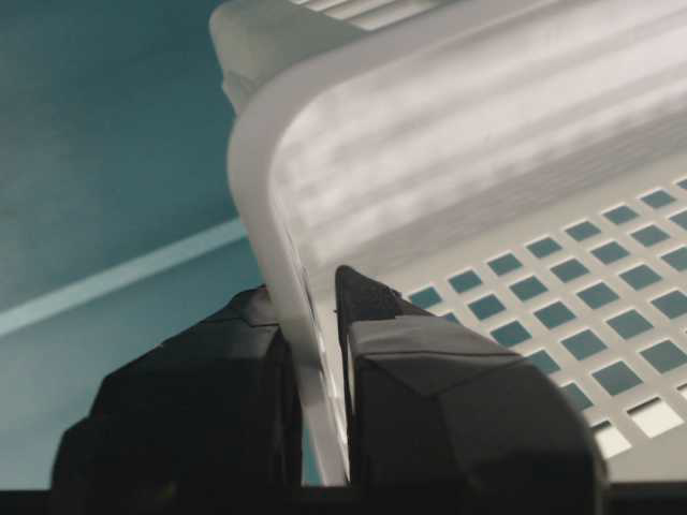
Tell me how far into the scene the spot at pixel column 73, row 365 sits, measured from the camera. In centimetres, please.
41.9

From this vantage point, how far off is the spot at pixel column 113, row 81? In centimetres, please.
36.3

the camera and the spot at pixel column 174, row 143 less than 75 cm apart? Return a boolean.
true

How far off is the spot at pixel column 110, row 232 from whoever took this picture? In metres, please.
0.397

